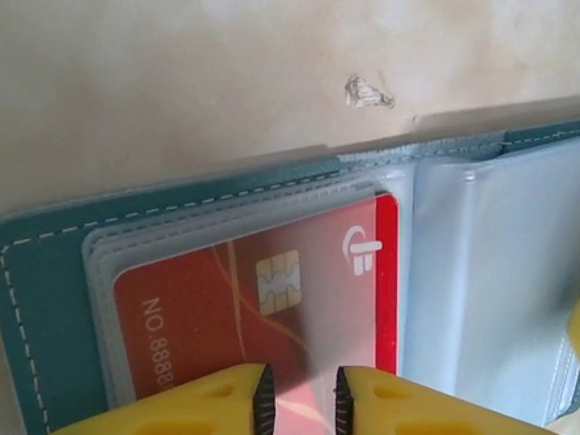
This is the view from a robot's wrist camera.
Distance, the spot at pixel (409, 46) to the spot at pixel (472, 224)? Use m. 0.037m.
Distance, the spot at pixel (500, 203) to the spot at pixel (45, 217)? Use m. 0.085m.
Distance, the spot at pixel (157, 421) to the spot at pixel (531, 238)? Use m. 0.089m.
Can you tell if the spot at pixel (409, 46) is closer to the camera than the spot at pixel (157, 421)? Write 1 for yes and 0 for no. 0
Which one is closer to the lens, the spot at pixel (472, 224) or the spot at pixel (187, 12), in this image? The spot at pixel (187, 12).
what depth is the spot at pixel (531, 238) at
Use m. 0.116m.
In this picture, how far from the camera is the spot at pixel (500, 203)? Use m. 0.106m.
